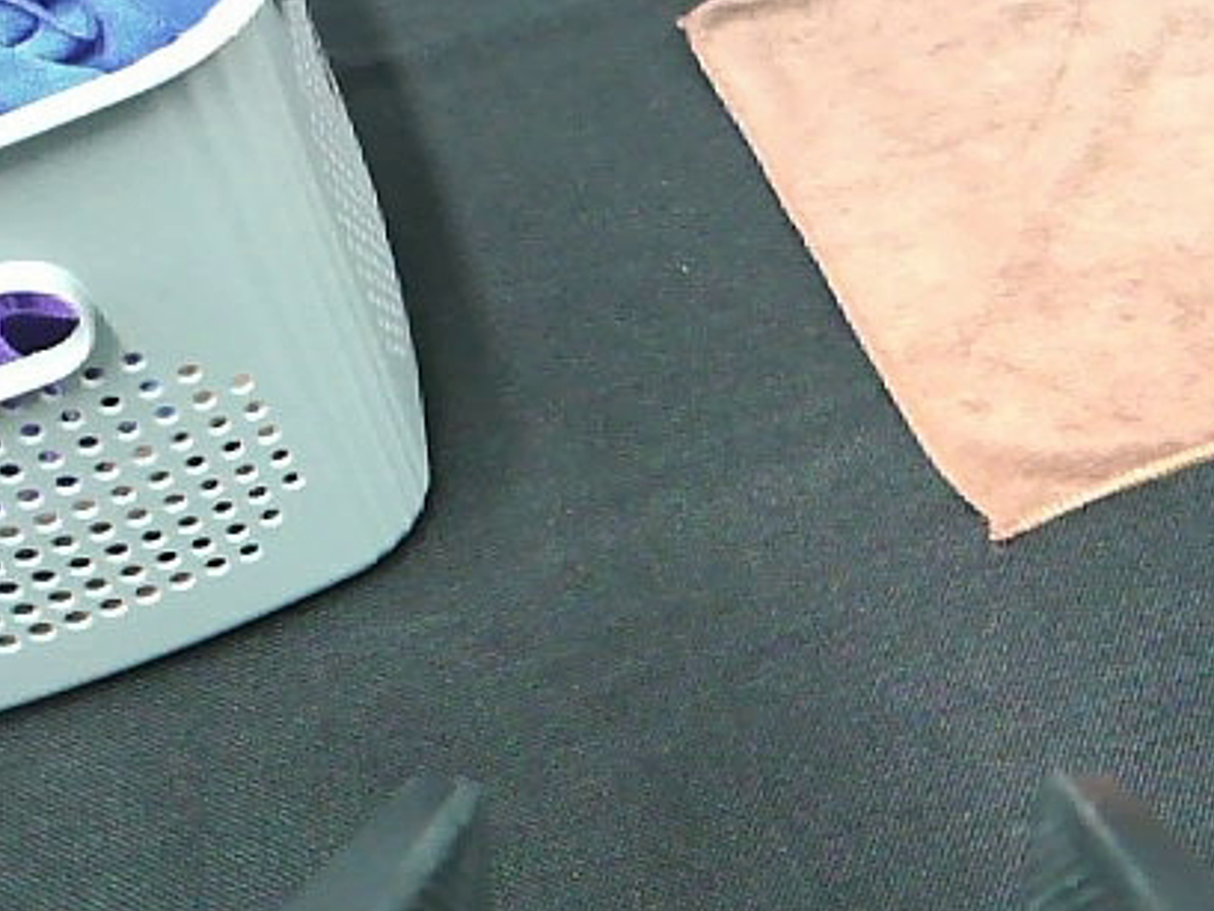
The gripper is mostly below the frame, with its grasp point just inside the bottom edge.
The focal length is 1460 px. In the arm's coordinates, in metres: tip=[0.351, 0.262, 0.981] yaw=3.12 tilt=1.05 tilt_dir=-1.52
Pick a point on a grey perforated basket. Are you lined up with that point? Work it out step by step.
Grey perforated basket: at (197, 446)
Going straight down, the gripper lands: below the image
Gap right in the image ≈ -0.164 m
Gap up in the image ≈ 0.205 m
Image right, in the arm's axes = (cos(yaw), sin(yaw)) = (cos(3.12), sin(3.12)) = (-1.000, 0.022)
Image up, in the arm's axes = (-sin(yaw), cos(yaw)) = (-0.022, -1.000)
Move = gap right · image right + gap up · image up = -0.164 · (-1.000, 0.022) + 0.205 · (-0.022, -1.000) = (0.159, -0.209) m
Target = tip + move = (0.351, 0.262) + (0.159, -0.209) = (0.510, 0.053) m
Distance to move = √(0.159² + (-0.209)²) = 0.263 m
Lined up (within 0.02 m)? 0.263 ≥ 0.02, so no
